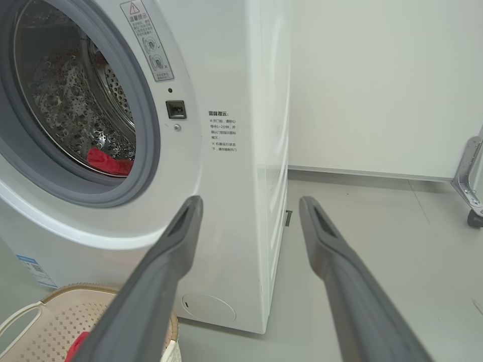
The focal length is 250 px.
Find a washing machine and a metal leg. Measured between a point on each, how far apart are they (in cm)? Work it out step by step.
Washing machine: at (107, 101), depth ≈ 68.9 cm
Metal leg: at (479, 215), depth ≈ 66.9 cm
Difference in the image plane ≈ 109.1 cm
Depth difference = 68.9 - 66.9 = 2.0 cm
Straight-line distance = √(difference in the image plane² + depth difference²) = √(109.1² + 2.0²) = 109.1 cm
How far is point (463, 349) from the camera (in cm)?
44.3
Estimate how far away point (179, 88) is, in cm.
26.1
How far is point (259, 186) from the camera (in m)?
0.300
